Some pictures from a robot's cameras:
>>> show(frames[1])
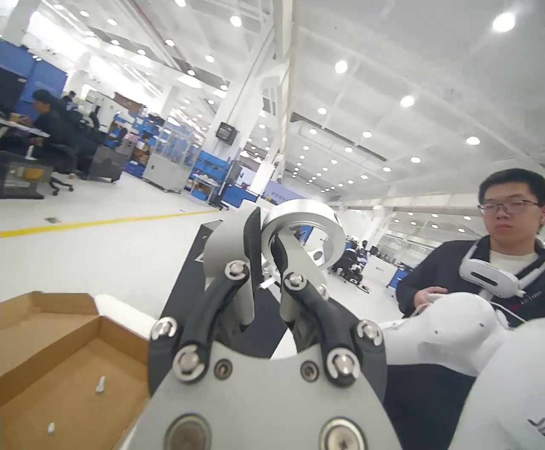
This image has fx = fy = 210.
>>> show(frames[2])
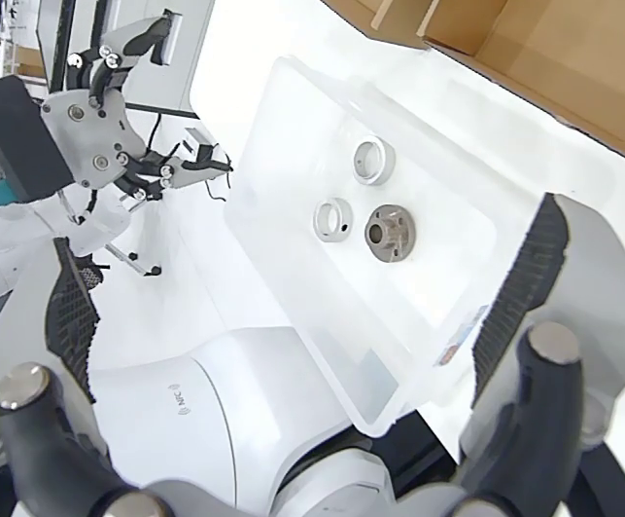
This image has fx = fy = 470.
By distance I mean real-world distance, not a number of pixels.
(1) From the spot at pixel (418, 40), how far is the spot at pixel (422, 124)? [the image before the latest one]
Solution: 2.02 m
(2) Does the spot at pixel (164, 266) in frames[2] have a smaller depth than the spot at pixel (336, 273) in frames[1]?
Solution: yes
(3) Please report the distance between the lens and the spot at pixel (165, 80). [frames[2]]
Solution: 1.01 m
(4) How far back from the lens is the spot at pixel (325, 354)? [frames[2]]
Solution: 0.40 m
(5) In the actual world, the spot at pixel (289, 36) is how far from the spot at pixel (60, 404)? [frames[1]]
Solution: 6.41 m
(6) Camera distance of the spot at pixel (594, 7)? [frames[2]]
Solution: 0.30 m
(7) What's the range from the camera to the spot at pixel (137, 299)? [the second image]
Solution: 3.64 m
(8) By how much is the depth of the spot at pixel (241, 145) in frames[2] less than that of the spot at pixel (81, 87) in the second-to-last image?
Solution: 4.53 m
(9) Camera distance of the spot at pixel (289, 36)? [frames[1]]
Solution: 4.51 m
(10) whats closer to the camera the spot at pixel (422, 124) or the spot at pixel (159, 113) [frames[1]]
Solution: the spot at pixel (422, 124)
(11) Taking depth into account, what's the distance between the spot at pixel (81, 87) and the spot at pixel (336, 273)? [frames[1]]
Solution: 8.86 m
